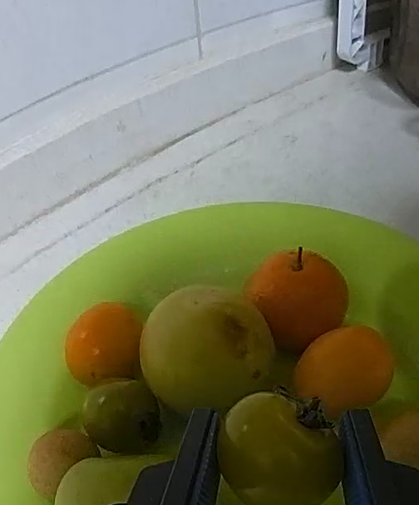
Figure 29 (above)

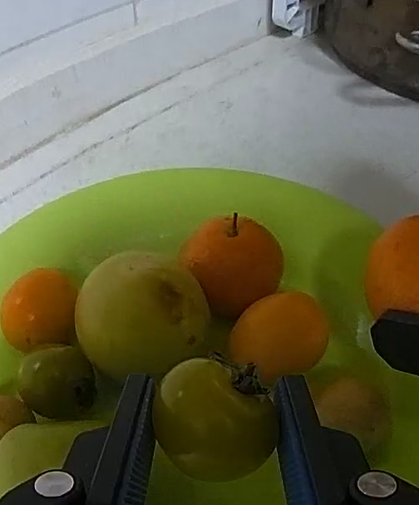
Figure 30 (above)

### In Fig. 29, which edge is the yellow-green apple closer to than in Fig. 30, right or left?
Right.

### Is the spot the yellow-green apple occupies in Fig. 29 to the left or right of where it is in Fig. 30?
Right.

